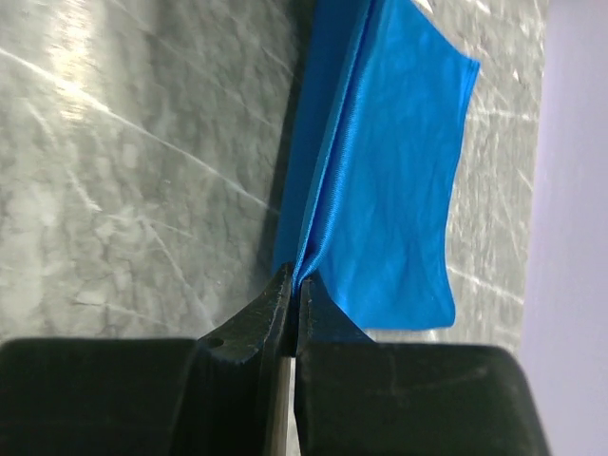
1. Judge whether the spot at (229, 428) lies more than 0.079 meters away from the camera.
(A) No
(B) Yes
(A)
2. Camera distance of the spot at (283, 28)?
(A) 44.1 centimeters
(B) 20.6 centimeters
(B)
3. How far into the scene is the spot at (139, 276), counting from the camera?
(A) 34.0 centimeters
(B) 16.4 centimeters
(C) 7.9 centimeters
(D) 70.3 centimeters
(B)
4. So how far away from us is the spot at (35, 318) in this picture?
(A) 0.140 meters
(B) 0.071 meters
(A)
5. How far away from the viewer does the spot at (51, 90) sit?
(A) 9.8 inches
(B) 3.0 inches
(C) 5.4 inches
(C)
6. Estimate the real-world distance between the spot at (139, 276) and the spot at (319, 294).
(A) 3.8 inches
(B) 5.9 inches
(A)
